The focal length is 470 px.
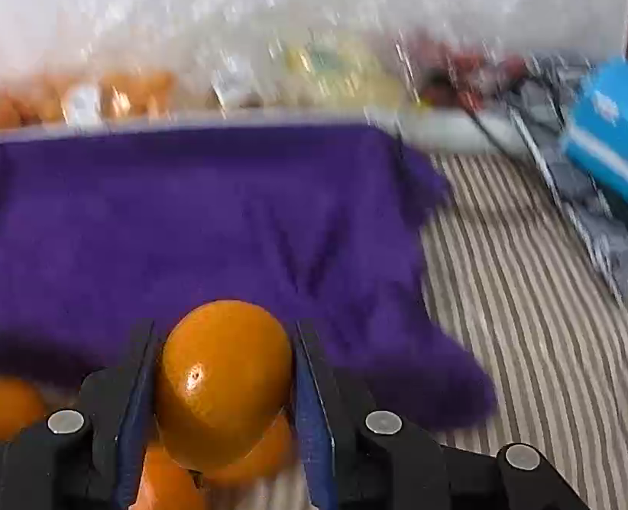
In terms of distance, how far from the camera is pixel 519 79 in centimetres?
35.5

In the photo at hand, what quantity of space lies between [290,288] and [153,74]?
290 mm

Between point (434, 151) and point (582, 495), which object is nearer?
point (582, 495)

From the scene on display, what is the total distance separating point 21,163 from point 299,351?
360mm

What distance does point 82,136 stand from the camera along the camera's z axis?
35.0cm

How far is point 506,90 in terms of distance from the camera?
345mm

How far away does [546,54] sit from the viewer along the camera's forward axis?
1.442ft

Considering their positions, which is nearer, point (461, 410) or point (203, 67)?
point (461, 410)

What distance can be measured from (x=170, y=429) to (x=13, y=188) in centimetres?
34.4

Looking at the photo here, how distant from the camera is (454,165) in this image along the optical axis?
0.350m

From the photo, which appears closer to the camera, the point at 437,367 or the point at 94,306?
the point at 437,367

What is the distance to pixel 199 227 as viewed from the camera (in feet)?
0.996

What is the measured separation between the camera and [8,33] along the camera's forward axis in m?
0.405

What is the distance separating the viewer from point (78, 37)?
0.402 meters

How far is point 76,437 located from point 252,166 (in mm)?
292

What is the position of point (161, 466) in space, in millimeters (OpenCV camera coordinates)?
(-55, 83, 163)

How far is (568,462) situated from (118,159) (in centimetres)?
37.0

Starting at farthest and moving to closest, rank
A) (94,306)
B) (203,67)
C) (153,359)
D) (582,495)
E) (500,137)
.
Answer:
(203,67)
(500,137)
(94,306)
(582,495)
(153,359)

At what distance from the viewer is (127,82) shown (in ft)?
1.347

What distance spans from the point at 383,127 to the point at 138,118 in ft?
0.722

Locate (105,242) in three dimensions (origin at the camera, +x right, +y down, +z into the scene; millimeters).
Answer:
(-140, -7, 296)

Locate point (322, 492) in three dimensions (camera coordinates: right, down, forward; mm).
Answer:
(3, 41, 74)

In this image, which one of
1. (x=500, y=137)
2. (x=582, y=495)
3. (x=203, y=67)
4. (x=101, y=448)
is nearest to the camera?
(x=101, y=448)
